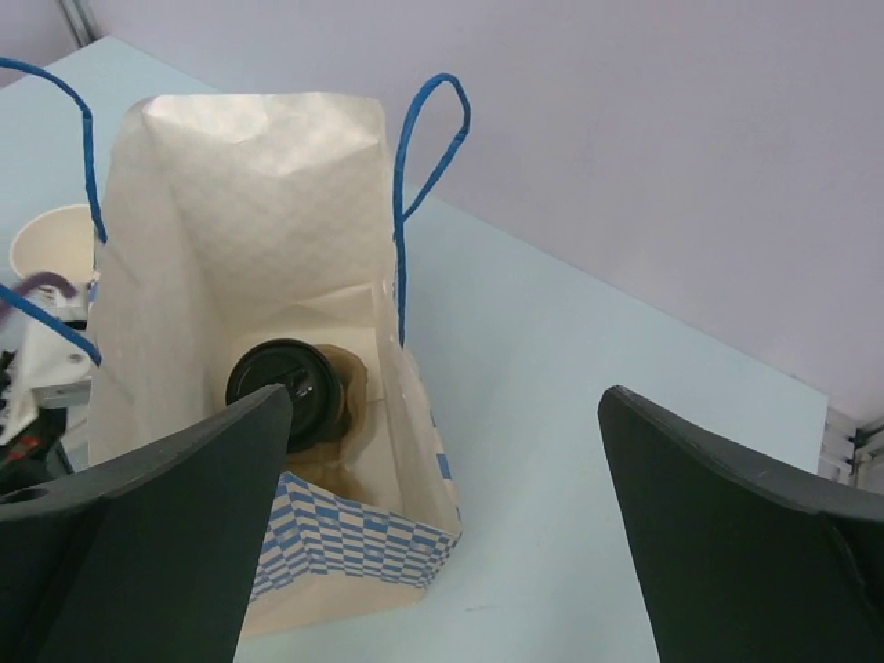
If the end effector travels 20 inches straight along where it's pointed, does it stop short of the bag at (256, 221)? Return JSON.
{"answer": false}
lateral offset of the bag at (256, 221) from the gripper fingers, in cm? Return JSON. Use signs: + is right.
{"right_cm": -14.2}
